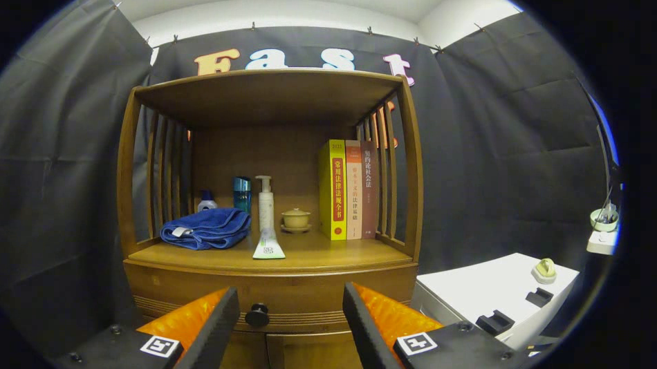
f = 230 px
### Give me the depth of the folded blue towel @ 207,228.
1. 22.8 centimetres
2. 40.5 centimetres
2. 40.5 centimetres

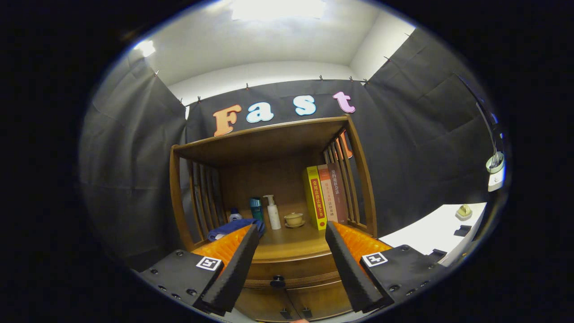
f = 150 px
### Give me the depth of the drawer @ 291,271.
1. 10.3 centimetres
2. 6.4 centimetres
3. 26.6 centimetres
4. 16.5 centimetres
3. 26.6 centimetres

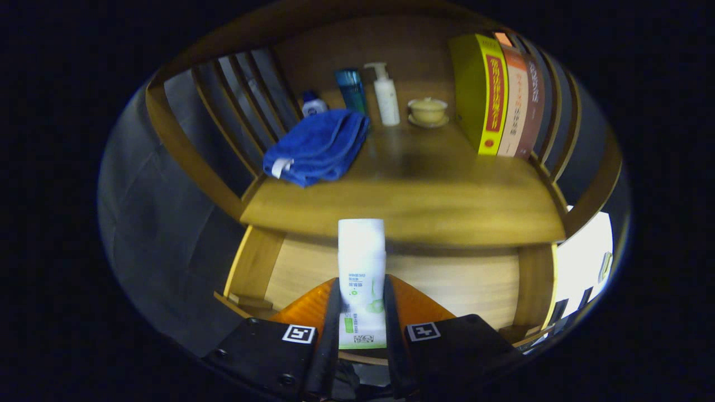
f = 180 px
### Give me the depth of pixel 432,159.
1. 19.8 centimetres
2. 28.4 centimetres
2. 28.4 centimetres

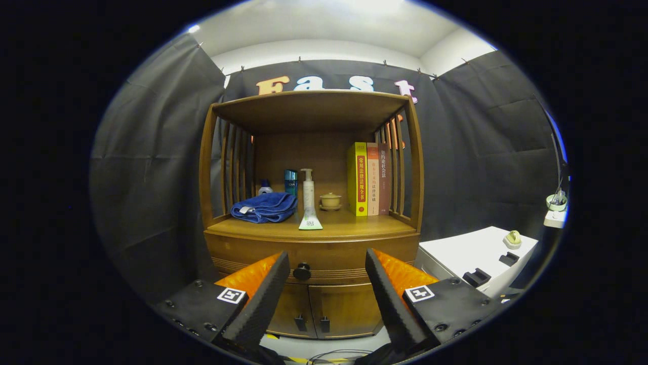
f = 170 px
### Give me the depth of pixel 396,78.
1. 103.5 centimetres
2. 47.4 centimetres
1. 103.5 centimetres

